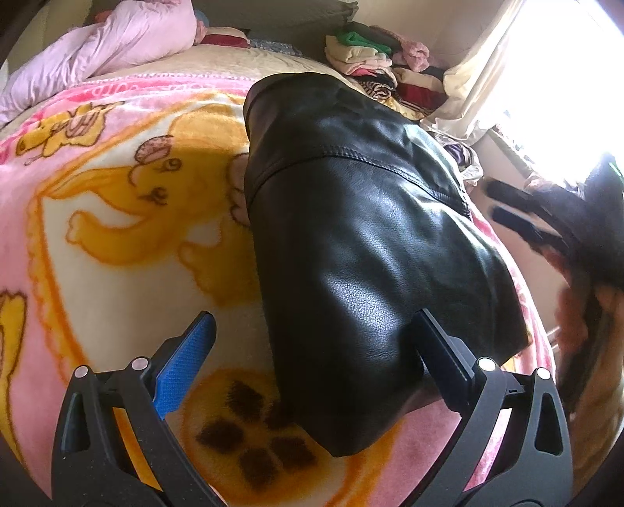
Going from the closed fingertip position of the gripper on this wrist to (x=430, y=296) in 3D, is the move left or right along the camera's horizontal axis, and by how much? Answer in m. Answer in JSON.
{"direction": "right", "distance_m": 0.065}

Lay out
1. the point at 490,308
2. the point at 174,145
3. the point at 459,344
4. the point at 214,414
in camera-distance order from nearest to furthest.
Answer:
the point at 459,344 → the point at 214,414 → the point at 490,308 → the point at 174,145

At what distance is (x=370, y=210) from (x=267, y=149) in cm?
7.7

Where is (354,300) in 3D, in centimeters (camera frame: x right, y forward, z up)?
(1.8, 10.0, -2.2)

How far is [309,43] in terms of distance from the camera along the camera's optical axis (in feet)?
4.329

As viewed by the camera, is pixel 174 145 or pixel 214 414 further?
pixel 174 145

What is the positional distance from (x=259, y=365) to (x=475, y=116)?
74.08 inches

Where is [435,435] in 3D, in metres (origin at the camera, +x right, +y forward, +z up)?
(0.098, 0.127, -0.149)

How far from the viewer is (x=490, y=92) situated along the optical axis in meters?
1.044

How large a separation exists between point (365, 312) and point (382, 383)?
3.3 cm

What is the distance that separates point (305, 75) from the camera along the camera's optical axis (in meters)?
0.185

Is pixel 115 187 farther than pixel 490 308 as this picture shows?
Yes

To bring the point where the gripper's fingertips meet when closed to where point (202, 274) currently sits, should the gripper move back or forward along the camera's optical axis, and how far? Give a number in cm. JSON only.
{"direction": "forward", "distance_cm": 2.9}

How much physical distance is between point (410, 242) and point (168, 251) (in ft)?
0.548

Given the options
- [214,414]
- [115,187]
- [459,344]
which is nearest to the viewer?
[459,344]

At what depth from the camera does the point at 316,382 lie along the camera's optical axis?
0.294 ft

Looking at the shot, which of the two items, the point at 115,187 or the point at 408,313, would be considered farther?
the point at 115,187

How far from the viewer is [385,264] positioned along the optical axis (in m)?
0.114

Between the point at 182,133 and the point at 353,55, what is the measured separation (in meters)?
1.446

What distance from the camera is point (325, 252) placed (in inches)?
4.24

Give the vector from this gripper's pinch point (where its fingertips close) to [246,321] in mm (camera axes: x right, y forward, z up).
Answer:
(-43, 21, -14)

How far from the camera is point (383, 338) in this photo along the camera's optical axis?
97 mm

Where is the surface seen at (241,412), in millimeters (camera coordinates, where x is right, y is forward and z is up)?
(-40, 110, -95)

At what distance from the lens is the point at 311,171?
0.416 ft

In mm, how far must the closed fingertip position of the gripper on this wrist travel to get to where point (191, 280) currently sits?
89

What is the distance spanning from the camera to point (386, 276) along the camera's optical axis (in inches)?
4.38

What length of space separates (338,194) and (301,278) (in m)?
0.048
